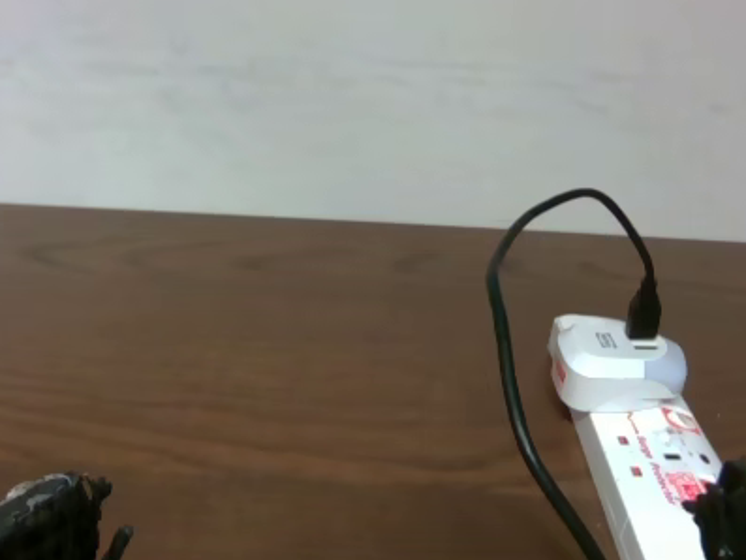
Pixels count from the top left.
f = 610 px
Would the gripper be described as being to the right of the socket near (649, 487)?
no
Tell me: right or left, which direction moves the gripper away from the white adapter near (615, 354)?
left
Along the gripper's pointing axis, does a displacement of 0.06 metres bring the fingertips beyond the plane level with the socket near (649, 487)?
no
Does the socket near (649, 487) need to move down or up in the image so that it reaches the white adapter near (615, 354)?
up
